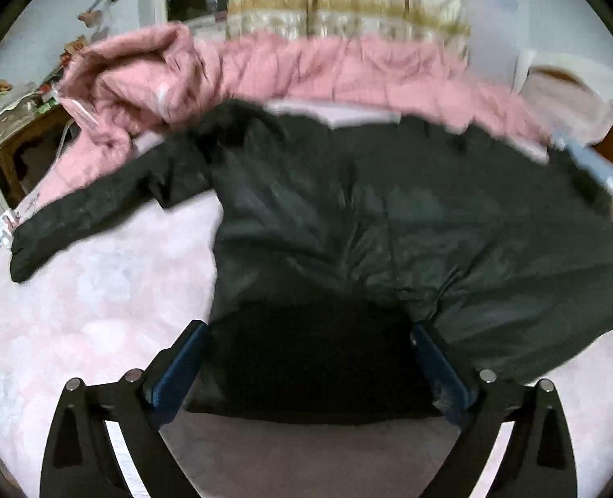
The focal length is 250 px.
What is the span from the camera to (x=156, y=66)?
291mm

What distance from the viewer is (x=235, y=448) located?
83 mm

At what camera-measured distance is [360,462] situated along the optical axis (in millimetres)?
78

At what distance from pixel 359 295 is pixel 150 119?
1.790ft

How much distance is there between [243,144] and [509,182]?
12.38 inches

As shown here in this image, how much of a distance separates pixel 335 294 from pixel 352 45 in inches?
29.92

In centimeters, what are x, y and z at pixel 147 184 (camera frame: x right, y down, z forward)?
(-16.6, -6.8, 21.5)

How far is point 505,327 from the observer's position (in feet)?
0.34

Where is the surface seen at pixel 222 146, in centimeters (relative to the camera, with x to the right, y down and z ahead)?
(-7.2, -8.7, 19.0)

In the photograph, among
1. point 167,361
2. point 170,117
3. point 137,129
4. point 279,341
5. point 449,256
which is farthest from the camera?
point 137,129

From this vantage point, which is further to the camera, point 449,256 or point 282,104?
point 282,104

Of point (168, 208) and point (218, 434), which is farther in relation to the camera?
point (168, 208)

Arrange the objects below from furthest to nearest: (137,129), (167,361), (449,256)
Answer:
(137,129) → (449,256) → (167,361)

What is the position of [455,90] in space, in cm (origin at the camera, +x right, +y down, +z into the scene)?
(37.5, -40.3, 44.8)

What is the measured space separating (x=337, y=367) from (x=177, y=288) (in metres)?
0.12

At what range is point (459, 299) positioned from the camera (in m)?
0.12

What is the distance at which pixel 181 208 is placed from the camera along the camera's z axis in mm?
225

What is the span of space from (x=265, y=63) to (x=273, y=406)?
614mm

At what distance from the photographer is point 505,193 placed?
0.683ft

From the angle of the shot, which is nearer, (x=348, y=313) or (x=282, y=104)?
(x=348, y=313)

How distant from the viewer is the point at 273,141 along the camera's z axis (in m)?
0.20

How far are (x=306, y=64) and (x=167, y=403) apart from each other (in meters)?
0.67

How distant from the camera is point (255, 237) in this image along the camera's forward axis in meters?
0.16
